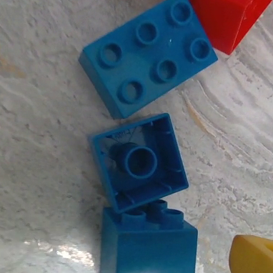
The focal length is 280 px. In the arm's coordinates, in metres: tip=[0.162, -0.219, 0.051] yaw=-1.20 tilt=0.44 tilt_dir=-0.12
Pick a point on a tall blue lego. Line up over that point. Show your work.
Tall blue lego: pixel (148, 261)
Going straight down, the gripper lands at: (84, 217)
Offset right in the picture ~ 0.019 m
Offset up in the picture ~ -0.009 m
Picture right, in the arm's axes = (cos(yaw), sin(yaw)) = (cos(-1.20), sin(-1.20)) = (0.362, -0.932)
Picture up, in the arm's axes = (-sin(yaw), cos(yaw)) = (0.932, 0.362)
Move = offset right * picture right + offset up * picture up = 0.019 * (0.362, -0.932) + (-0.009) * (0.932, 0.362) = (-0.002, -0.021) m
Target = tip + move = (0.162, -0.219) + (-0.002, -0.021) = (0.160, -0.240) m
Length of the move = sqrt((-0.002)**2 + (-0.021)**2) = 0.021 m
Already lined up (within 0.02 m)? 0.021 >= 0.02, so no
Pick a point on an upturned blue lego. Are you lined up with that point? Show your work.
Upturned blue lego: pixel (139, 162)
Going straight down, the gripper lands at: (84, 217)
Offset right in the picture ~ 0.020 m
Offset up in the picture ~ 0.027 m
Picture right, in the arm's axes = (cos(yaw), sin(yaw)) = (cos(-1.20), sin(-1.20)) = (0.362, -0.932)
Picture up, in the arm's axes = (-sin(yaw), cos(yaw)) = (0.932, 0.362)
Move = offset right * picture right + offset up * picture up = 0.020 * (0.362, -0.932) + 0.027 * (0.932, 0.362) = (0.032, -0.009) m
Target = tip + move = (0.162, -0.219) + (0.032, -0.009) = (0.194, -0.228) m
Length of the move = sqrt(0.032**2 + (-0.009)**2) = 0.033 m
Lined up (within 0.02 m)? 0.033 >= 0.02, so no
